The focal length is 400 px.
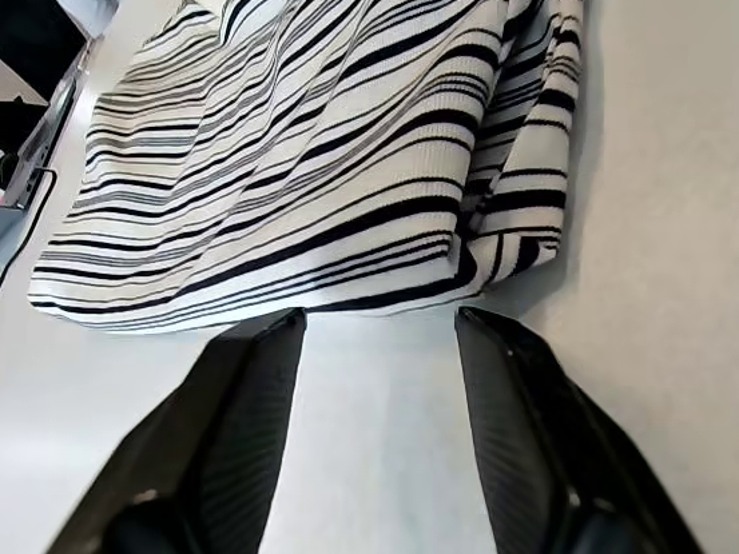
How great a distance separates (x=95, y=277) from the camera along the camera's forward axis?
0.787 ft

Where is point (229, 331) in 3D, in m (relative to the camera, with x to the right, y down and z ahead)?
(-0.027, 0.011, 0.079)

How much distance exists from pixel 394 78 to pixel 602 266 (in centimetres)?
8.6

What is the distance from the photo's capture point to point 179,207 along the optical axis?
23.5cm

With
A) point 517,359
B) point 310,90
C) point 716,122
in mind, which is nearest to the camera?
point 517,359

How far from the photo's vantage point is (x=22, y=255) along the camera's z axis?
0.478 metres

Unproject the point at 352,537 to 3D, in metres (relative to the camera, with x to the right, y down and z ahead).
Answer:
(-0.005, 0.075, 0.112)

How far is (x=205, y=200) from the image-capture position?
8.73 inches

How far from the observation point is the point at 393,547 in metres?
0.104

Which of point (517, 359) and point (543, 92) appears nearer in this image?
point (517, 359)

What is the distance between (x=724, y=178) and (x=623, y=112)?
3.3 centimetres

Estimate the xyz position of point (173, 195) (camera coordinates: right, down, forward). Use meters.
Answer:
(-0.114, -0.047, 0.246)

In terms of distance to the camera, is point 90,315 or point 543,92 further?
point 90,315

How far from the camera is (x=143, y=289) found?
0.213 meters

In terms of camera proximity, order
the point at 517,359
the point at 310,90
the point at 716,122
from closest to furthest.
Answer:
the point at 517,359
the point at 716,122
the point at 310,90

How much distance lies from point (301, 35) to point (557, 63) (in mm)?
143

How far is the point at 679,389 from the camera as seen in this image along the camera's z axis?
0.083 metres

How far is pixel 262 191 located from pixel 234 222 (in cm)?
1.7

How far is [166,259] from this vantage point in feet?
0.706

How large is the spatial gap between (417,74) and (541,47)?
0.127ft

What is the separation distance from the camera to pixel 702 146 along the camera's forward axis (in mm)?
99

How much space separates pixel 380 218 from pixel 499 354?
0.055 m

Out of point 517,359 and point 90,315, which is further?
point 90,315
